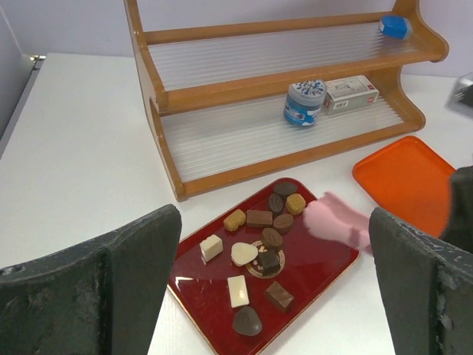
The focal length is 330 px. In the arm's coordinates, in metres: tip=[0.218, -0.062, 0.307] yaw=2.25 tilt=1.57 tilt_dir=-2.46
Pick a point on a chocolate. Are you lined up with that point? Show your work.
Chocolate: at (282, 299)
Going straight down, the gripper lands at: (231, 349)
Error right in the image: about 0.055 m
Error up in the image: about 0.056 m
Image right, in the arm's axes = (cos(yaw), sin(yaw)) = (cos(2.25), sin(2.25)) = (-0.628, 0.778)
Image up, in the arm's axes = (-sin(yaw), cos(yaw)) = (-0.778, -0.628)
Move = error right * image right + error up * image up = 0.055 * (-0.628, 0.778) + 0.056 * (-0.778, -0.628) = (-0.078, 0.008) m
Target = tip + move = (0.218, -0.062) + (-0.078, 0.008) = (0.140, -0.054) m
Distance to move = sqrt((-0.078)^2 + 0.008^2) = 0.078 m
Lined up (within 0.02 m)? 0.078 >= 0.02, so no
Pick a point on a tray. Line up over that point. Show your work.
Tray: at (318, 258)
Going straight down, the gripper lands at: (231, 349)
Error right in the image: about 0.107 m
Error up in the image: about 0.120 m
Image right, in the arm's axes = (cos(yaw), sin(yaw)) = (cos(2.25), sin(2.25)) = (-0.628, 0.778)
Image up, in the arm's axes = (-sin(yaw), cos(yaw)) = (-0.778, -0.628)
Move = error right * image right + error up * image up = 0.107 * (-0.628, 0.778) + 0.120 * (-0.778, -0.628) = (-0.161, 0.008) m
Target = tip + move = (0.218, -0.062) + (-0.161, 0.008) = (0.057, -0.054) m
Distance to move = sqrt((-0.161)^2 + 0.008^2) = 0.161 m
Lined up to begin with (within 0.02 m)? 0.161 >= 0.02, so no
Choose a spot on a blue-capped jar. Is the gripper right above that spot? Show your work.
Blue-capped jar: at (307, 92)
Going straight down, the gripper lands at: (231, 349)
Error right in the image: about 0.077 m
Error up in the image: about 0.371 m
Image right, in the arm's axes = (cos(yaw), sin(yaw)) = (cos(2.25), sin(2.25)) = (-0.628, 0.778)
Image up, in the arm's axes = (-sin(yaw), cos(yaw)) = (-0.778, -0.628)
Move = error right * image right + error up * image up = 0.077 * (-0.628, 0.778) + 0.371 * (-0.778, -0.628) = (-0.337, -0.173) m
Target = tip + move = (0.218, -0.062) + (-0.337, -0.173) = (-0.119, -0.235) m
Distance to move = sqrt((-0.337)^2 + (-0.173)^2) = 0.379 m
Lined up (within 0.02 m)? 0.379 >= 0.02, so no
